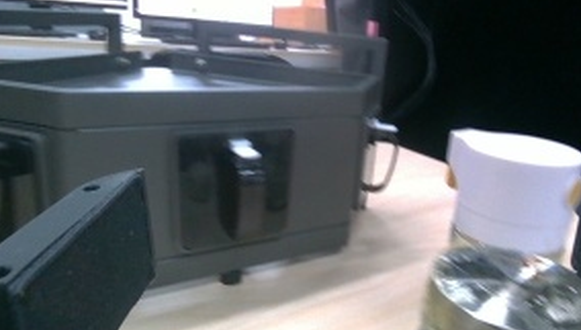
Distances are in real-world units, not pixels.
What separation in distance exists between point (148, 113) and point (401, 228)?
0.24 meters

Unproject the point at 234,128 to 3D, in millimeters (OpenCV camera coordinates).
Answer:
(-29, -20, 238)

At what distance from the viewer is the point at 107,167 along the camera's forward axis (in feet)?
0.70

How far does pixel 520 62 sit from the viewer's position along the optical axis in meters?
1.37

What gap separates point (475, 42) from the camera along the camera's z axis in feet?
4.98

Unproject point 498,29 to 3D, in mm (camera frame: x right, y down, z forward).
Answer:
(694, -451, 1428)

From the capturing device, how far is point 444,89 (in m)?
1.64

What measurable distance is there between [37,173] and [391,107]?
158.9 centimetres

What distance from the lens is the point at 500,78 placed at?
1.45 metres

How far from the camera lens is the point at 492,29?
1.45 m

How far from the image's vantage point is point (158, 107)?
0.21 meters

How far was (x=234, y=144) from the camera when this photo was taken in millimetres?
238

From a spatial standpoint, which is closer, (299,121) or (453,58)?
(299,121)

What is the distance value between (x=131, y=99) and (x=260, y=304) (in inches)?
5.18

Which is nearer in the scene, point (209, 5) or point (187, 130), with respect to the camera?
point (187, 130)

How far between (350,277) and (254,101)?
0.13m

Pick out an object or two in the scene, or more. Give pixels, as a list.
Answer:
- jar (514, 318)
- bottle (514, 181)

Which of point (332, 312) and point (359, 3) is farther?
point (359, 3)
